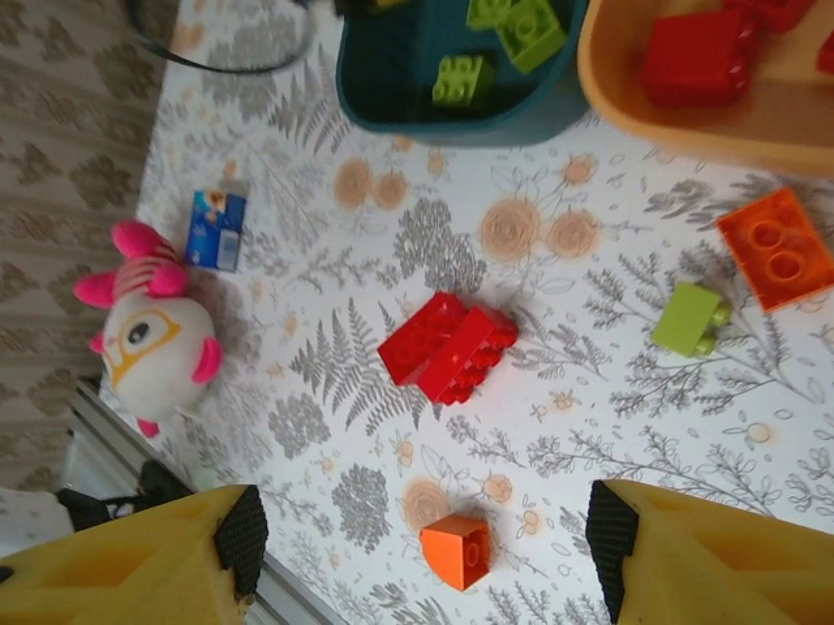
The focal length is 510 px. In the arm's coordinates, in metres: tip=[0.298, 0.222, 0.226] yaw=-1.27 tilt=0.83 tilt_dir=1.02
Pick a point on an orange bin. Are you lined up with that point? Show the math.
Orange bin: at (779, 126)
Where the gripper would land if lowered vertically: (661, 423)
Offset right in the image ~ 0.066 m
Offset up in the image ~ 0.140 m
Image right, in the arm's axes = (cos(yaw), sin(yaw)) = (cos(-1.27), sin(-1.27)) = (0.296, -0.955)
Image up, in the arm's axes = (-sin(yaw), cos(yaw)) = (0.955, 0.296)
Move = offset right * image right + offset up * image up = 0.066 * (0.296, -0.955) + 0.140 * (0.955, 0.296) = (0.153, -0.022) m
New position = tip + move = (0.298, 0.222) + (0.153, -0.022) = (0.451, 0.200) m
Length of the move = sqrt(0.153**2 + (-0.022)**2) = 0.155 m
Lined up (within 0.02 m)? 0.155 >= 0.02, so no
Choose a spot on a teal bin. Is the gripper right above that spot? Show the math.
Teal bin: at (392, 51)
Where the gripper would land if lowered vertically: (661, 423)
Offset right in the image ~ -0.148 m
Offset up in the image ~ 0.258 m
Image right, in the arm's axes = (cos(yaw), sin(yaw)) = (cos(-1.27), sin(-1.27)) = (0.296, -0.955)
Image up, in the arm's axes = (-sin(yaw), cos(yaw)) = (0.955, 0.296)
Move = offset right * image right + offset up * image up = -0.148 * (0.296, -0.955) + 0.258 * (0.955, 0.296) = (0.203, 0.218) m
New position = tip + move = (0.298, 0.222) + (0.203, 0.218) = (0.501, 0.440) m
Length of the move = sqrt(0.203**2 + 0.218**2) = 0.298 m
Lined up (within 0.02 m)? 0.298 >= 0.02, so no
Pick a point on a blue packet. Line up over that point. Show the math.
Blue packet: at (218, 211)
Where the gripper would land if lowered vertically: (661, 423)
Offset right in the image ~ -0.357 m
Offset up in the image ~ 0.186 m
Image right, in the arm's axes = (cos(yaw), sin(yaw)) = (cos(-1.27), sin(-1.27)) = (0.296, -0.955)
Image up, in the arm's axes = (-sin(yaw), cos(yaw)) = (0.955, 0.296)
Move = offset right * image right + offset up * image up = -0.357 * (0.296, -0.955) + 0.186 * (0.955, 0.296) = (0.072, 0.396) m
New position = tip + move = (0.298, 0.222) + (0.072, 0.396) = (0.370, 0.618) m
Length of the move = sqrt(0.072**2 + 0.396**2) = 0.402 m
Lined up before the move (within 0.02 m)? 0.402 >= 0.02, so no
